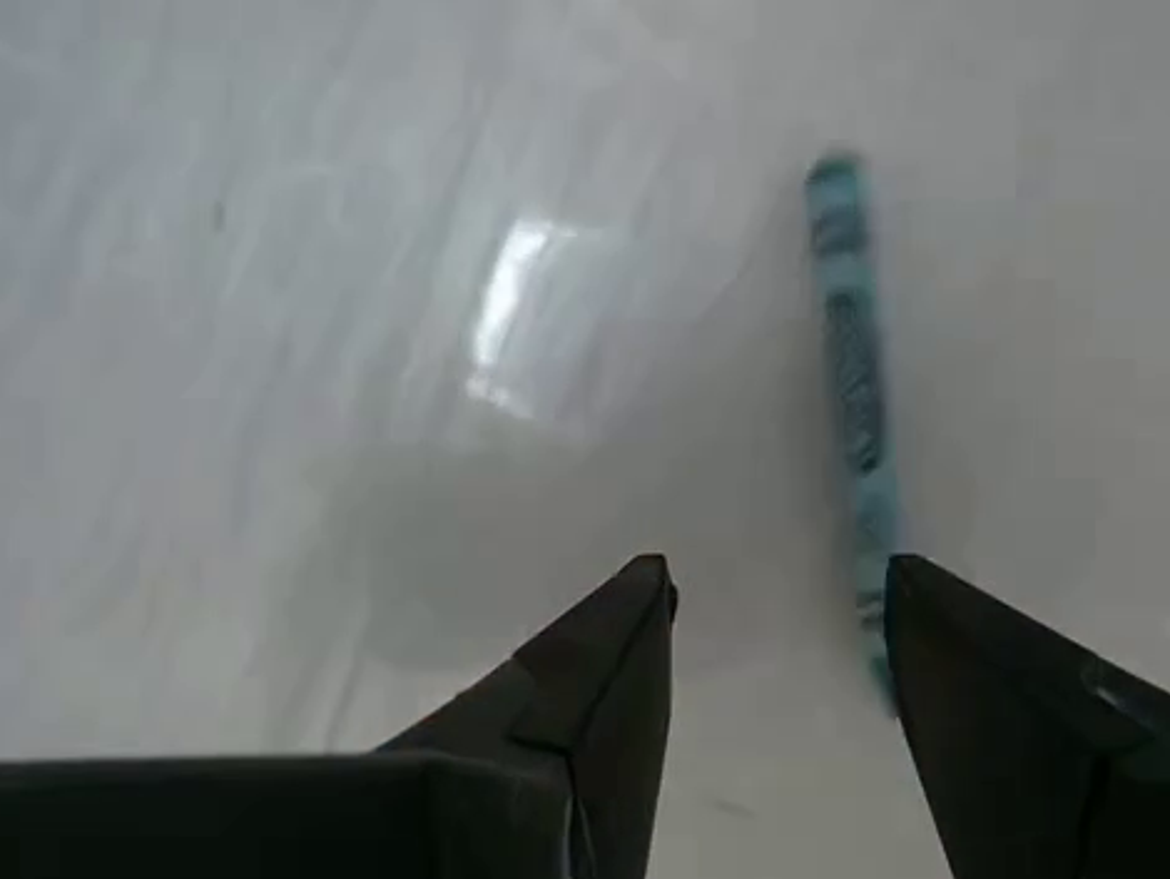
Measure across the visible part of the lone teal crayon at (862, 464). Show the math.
Real size ≈ 8.6 cm
Endpoints: (831, 154), (887, 699)
Apparent size = √((887 - 831)² + (699 - 154)²) = 548 px
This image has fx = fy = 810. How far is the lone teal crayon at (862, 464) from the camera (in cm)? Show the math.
Distance = focal length · real size / apparent size = 810 · 8.6 / 548 = 12.7 cm
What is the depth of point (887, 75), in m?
0.123
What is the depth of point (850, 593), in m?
0.128
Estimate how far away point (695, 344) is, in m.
0.123
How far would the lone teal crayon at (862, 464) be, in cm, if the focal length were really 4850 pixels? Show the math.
Distance = focal length · real size / apparent size = 4850 · 8.6 / 548 = 76.1 cm
